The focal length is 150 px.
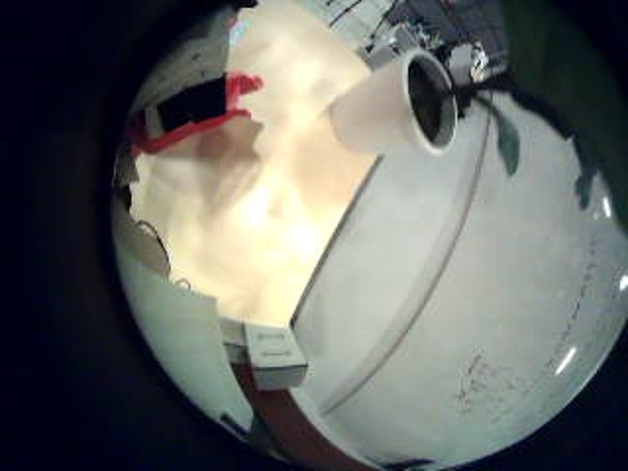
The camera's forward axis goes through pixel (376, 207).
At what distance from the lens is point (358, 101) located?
0.216 m

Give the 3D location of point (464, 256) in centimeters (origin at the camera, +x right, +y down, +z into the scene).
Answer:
(35.8, 20.1, 53.5)

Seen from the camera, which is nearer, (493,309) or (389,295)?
(493,309)

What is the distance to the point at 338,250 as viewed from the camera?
100.9cm

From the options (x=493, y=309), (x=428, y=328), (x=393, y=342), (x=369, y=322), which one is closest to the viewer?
(x=493, y=309)

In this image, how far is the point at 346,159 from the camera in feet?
1.157

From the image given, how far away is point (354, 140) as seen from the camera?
0.285m

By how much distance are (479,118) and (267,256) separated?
124.1 cm

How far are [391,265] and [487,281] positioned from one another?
45.0 cm

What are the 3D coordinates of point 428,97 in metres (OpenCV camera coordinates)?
(0.086, -0.183, 0.200)

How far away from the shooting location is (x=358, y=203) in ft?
3.583

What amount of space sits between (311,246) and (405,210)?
58.1cm

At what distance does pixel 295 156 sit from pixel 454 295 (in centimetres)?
69.8

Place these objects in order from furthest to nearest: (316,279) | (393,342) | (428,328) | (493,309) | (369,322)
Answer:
1. (316,279)
2. (369,322)
3. (393,342)
4. (428,328)
5. (493,309)

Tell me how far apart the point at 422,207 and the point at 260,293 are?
756 mm

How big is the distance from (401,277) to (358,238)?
0.391 metres

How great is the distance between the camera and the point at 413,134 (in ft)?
0.627

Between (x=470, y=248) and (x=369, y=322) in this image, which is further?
(x=369, y=322)

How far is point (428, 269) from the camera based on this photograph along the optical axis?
60.8 cm

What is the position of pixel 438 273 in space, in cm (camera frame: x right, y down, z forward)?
(26.7, 28.8, 57.7)

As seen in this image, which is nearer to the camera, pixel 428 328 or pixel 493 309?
pixel 493 309

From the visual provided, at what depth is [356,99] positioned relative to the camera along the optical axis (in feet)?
0.715

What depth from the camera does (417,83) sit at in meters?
0.239
